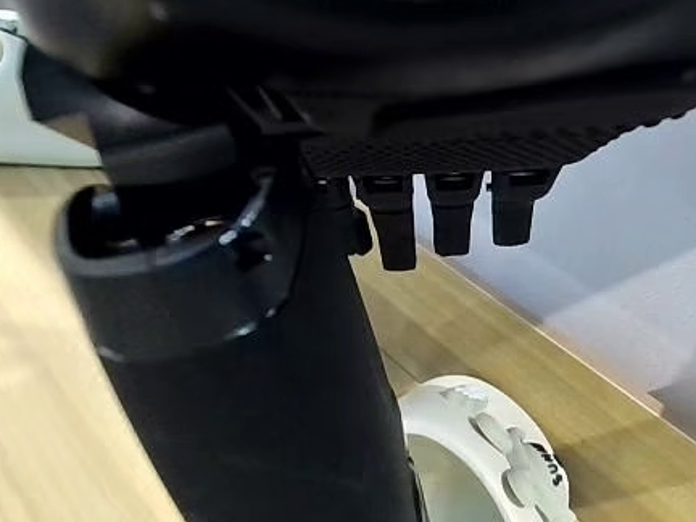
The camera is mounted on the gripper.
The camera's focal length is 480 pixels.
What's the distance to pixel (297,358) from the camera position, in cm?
7.5 cm
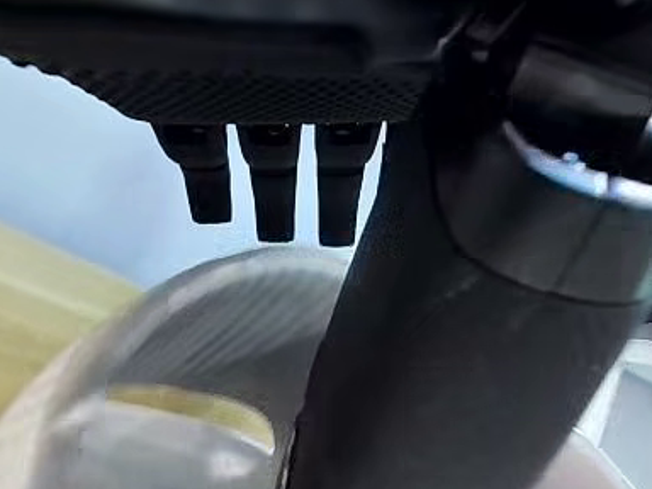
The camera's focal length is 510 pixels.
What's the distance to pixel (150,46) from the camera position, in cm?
6.1 cm
